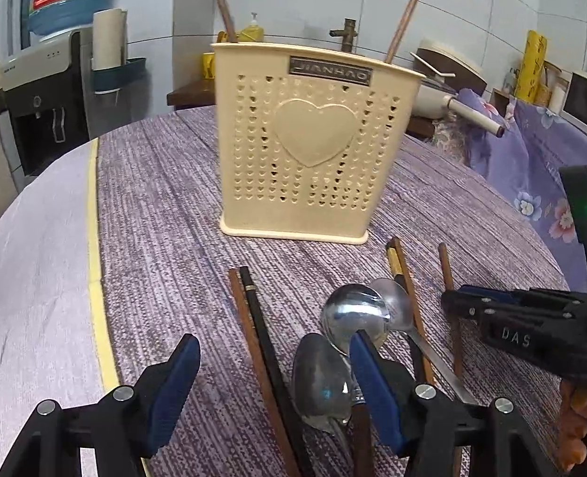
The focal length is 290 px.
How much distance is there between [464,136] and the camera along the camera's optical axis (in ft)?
2.362

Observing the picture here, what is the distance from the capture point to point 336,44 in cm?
97.1

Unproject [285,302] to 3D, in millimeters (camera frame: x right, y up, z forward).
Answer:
(-5, -43, 193)

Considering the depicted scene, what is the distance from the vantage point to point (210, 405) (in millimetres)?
131

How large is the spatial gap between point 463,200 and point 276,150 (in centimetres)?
31.5

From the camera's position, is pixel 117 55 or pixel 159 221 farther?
pixel 117 55

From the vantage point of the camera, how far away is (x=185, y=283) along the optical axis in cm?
19.4

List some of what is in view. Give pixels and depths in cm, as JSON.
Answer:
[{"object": "dull steel spoon", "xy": [319, 387], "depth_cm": 13.0}, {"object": "cream perforated utensil holder", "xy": [311, 148], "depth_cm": 19.3}, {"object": "black chopstick", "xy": [268, 347], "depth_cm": 16.3}, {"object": "bench", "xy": [161, 237], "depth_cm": 22.7}]

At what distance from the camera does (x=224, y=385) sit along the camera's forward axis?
141 millimetres

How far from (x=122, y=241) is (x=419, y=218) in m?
0.303

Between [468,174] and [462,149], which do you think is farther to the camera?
[462,149]

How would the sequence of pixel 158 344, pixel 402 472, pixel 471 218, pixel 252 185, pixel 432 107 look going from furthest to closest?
pixel 432 107 > pixel 471 218 > pixel 252 185 > pixel 158 344 > pixel 402 472

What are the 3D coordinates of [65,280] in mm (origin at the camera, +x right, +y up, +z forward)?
(-180, -30, 174)

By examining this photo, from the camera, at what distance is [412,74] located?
0.155 meters

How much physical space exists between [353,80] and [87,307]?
0.774 ft

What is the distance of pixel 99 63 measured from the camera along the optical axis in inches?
19.40

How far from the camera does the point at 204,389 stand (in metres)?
0.137

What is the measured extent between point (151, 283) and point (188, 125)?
35.8 cm
